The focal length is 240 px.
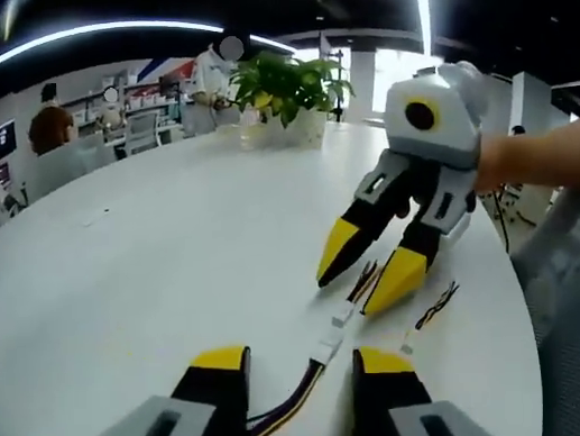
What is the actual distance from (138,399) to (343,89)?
84.4 cm

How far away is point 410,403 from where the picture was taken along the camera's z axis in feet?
0.173

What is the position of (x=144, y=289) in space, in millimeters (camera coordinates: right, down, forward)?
(-131, 60, 175)

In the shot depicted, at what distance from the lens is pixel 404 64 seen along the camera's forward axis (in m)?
3.840

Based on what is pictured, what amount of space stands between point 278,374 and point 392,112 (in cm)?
19.7

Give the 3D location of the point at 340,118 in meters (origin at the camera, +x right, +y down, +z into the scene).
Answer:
(0.471, -0.966, 2.120)

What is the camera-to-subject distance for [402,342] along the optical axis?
131 mm

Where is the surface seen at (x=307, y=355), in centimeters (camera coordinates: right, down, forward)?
(1.0, 8.4, 12.8)

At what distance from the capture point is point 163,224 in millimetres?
281

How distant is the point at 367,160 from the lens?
58.8cm

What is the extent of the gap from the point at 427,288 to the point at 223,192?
0.315 meters

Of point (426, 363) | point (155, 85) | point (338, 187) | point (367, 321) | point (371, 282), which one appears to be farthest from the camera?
point (155, 85)

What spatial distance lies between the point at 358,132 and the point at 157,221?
3.922ft

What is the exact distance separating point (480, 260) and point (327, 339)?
21.1 cm

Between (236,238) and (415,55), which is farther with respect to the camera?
(415,55)

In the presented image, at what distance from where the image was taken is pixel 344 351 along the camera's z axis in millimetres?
129

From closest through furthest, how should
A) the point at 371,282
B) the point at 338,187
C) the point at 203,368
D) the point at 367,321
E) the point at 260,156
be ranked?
the point at 203,368 → the point at 367,321 → the point at 371,282 → the point at 338,187 → the point at 260,156

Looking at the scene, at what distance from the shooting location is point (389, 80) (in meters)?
4.068

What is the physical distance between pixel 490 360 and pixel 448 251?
144 millimetres

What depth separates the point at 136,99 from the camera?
158.19 inches

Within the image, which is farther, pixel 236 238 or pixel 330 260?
pixel 236 238

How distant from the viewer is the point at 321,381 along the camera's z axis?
11.1 centimetres

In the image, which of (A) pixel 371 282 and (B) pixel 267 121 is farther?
(B) pixel 267 121
